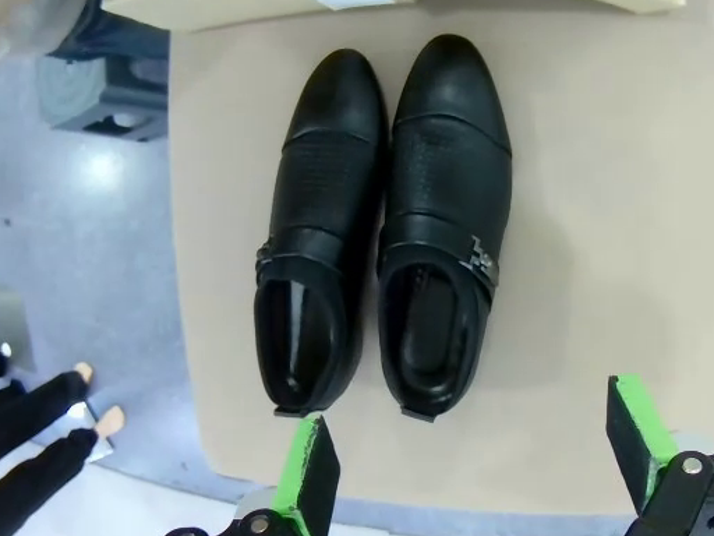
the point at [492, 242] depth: 34.2 cm
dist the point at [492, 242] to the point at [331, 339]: 13.0 cm
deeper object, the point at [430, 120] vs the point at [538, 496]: the point at [538, 496]
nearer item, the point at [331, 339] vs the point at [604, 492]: the point at [331, 339]
